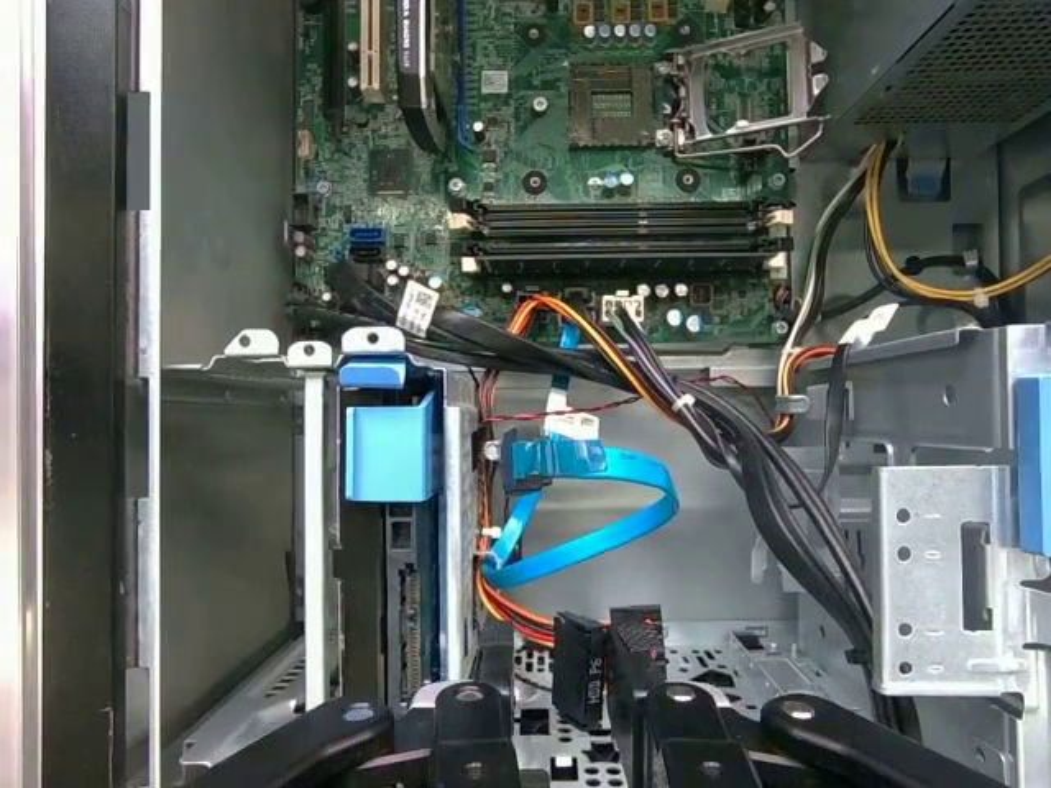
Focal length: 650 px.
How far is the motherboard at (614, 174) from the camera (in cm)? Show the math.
True span ≈ 24.1 cm
Edge pixels: (296, 174), (790, 174)
Span in the image = 790 - 296 = 494 px
Depth = focal length × true span / span in the image = 650 × 24.1 / 494 = 31.7 cm
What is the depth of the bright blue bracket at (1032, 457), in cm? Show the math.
True span ≈ 4.4 cm
Edge pixels: (1032, 376), (1032, 552)
Span in the image = 552 - 376 = 176 px
Depth = focal length × true span / span in the image = 650 × 4.4 / 176 = 16.3 cm
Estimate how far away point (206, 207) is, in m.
0.23
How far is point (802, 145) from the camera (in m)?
0.30
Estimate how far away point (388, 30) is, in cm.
31.8
